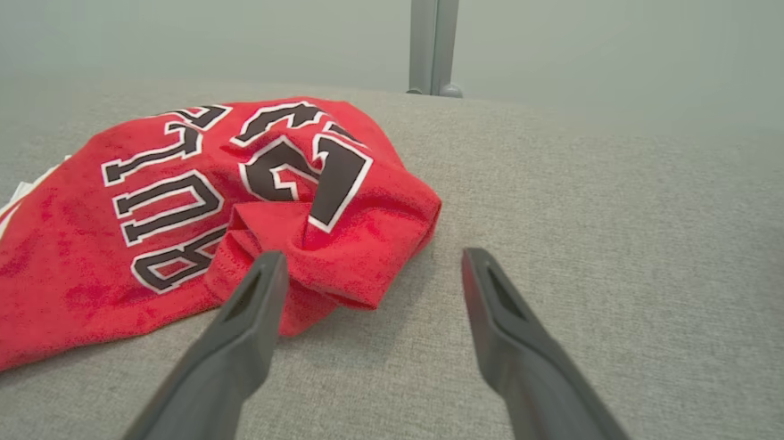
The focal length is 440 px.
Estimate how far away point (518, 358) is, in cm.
7.9
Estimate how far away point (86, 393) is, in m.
0.204
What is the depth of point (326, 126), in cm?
21.7
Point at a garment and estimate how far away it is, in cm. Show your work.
Location: (118, 248)
Endpoints: (114, 127), (152, 329)
Span in the image = √((152 − 114)² + (329 − 127)²) = 206 px
Real span ≈ 11.0 cm
Distance = focal length × real span ÷ span in the image = 440 × 11.0 ÷ 206 = 23.5 cm
